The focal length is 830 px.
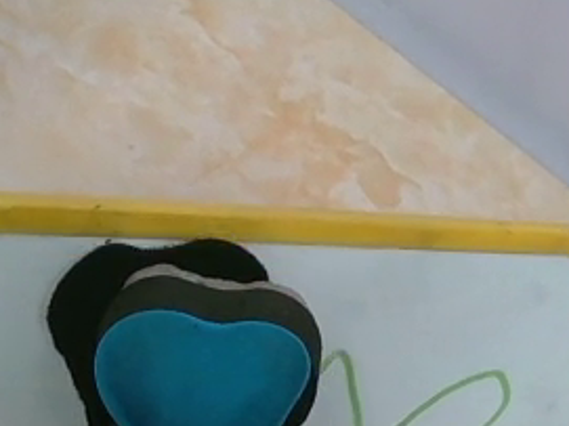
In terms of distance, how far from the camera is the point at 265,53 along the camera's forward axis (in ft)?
1.378

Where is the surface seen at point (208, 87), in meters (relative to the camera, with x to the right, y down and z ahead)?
(-0.036, -0.058, 0.395)

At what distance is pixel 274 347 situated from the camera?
118 millimetres

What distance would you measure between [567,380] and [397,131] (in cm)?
26.1

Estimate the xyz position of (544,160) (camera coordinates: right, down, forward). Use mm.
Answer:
(138, -27, 455)

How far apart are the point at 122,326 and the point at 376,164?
304 millimetres

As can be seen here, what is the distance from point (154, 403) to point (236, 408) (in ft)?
0.040

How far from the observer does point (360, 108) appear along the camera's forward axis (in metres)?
0.425

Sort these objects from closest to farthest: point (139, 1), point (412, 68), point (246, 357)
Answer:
point (246, 357), point (139, 1), point (412, 68)

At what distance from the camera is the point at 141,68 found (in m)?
0.387

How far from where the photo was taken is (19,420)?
0.143m

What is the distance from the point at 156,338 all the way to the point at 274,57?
0.317 metres

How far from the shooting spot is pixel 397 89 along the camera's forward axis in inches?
17.38

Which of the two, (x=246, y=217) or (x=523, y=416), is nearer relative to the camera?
(x=246, y=217)

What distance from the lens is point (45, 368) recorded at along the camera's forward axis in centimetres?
14.0

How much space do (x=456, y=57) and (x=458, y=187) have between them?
0.078 metres

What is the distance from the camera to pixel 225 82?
0.401 meters

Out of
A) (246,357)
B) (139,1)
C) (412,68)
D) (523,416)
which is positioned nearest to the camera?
(246,357)

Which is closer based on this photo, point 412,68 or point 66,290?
point 66,290

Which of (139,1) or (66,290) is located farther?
(139,1)

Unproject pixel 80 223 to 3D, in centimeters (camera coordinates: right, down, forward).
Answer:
(-3.3, 0.2, 13.3)

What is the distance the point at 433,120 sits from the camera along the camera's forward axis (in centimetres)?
44.0

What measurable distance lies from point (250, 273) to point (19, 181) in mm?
224
